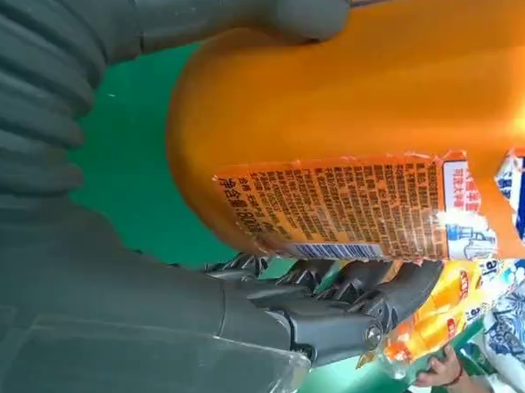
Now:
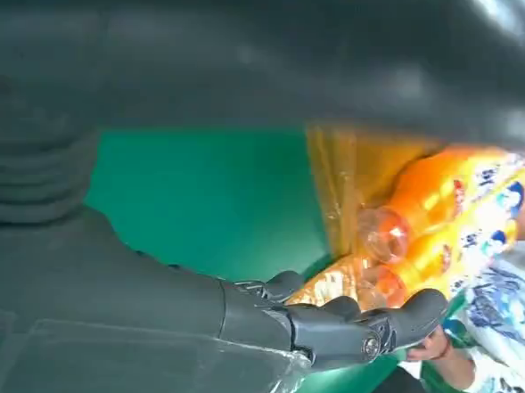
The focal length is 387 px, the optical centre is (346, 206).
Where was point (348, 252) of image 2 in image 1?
hidden
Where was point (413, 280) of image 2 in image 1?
[426, 308]
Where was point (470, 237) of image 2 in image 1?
[490, 264]
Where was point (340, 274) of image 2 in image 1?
hidden
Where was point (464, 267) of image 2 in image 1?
[483, 294]
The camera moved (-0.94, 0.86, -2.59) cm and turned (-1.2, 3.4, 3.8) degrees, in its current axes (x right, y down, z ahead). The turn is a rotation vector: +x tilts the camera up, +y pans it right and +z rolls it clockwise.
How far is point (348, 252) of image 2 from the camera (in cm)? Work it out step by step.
Same point in image 1: hidden, so can't triangulate
Depth by eye ≈ 44.2 cm
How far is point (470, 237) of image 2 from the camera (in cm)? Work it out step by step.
Same point in image 1: (490, 264)
Lens distortion: small
With the camera's turn undone = (490, 264) rotated by (1.2, -3.4, -3.8) degrees = (467, 246)
Shift in y = 246 − 237 = 9 px, too small to triangulate
Depth by eye ≈ 49.5 cm
